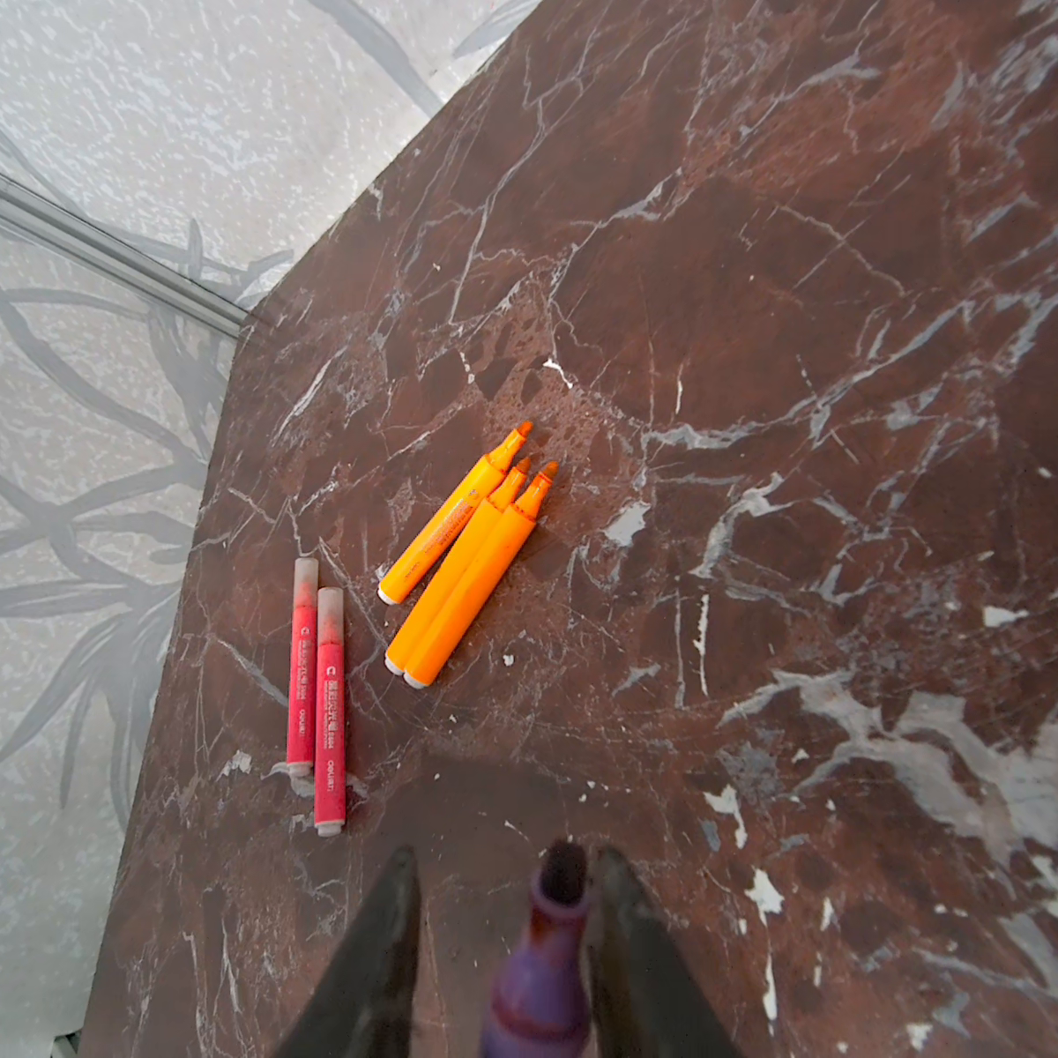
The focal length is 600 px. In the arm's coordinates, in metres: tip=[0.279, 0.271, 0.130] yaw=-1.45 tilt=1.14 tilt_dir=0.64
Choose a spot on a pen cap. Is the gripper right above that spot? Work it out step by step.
Pen cap: at (327, 592)
Spot straight below the gripper: (793, 853)
Offset right in the image: about -0.255 m
Offset up in the image: about 0.136 m
Image right, in the arm's axes = (cos(yaw), sin(yaw)) = (cos(-1.45), sin(-1.45)) = (0.121, -0.993)
Image up, in the arm's axes = (-sin(yaw), cos(yaw)) = (0.993, 0.121)
Move = offset right * image right + offset up * image up = -0.255 * (0.121, -0.993) + 0.136 * (0.993, 0.121) = (0.104, 0.270) m
New position = tip + move = (0.279, 0.271) + (0.104, 0.270) = (0.383, 0.541) m
Length of the move = sqrt(0.104^2 + 0.270^2) = 0.289 m
Lined up (within 0.02 m)? 0.289 >= 0.02, so no
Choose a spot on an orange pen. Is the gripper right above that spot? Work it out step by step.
Orange pen: at (486, 475)
Spot straight below the gripper: (793, 853)
Offset right in the image: about -0.109 m
Offset up in the image: about 0.155 m
Image right, in the arm's axes = (cos(yaw), sin(yaw)) = (cos(-1.45), sin(-1.45)) = (0.121, -0.993)
Image up, in the arm's axes = (-sin(yaw), cos(yaw)) = (0.993, 0.121)
Move = offset right * image right + offset up * image up = -0.109 * (0.121, -0.993) + 0.155 * (0.993, 0.121) = (0.141, 0.127) m
New position = tip + move = (0.279, 0.271) + (0.141, 0.127) = (0.420, 0.398) m
Length of the move = sqrt(0.141^2 + 0.127^2) = 0.190 m
Lined up (within 0.02 m)? 0.190 >= 0.02, so no
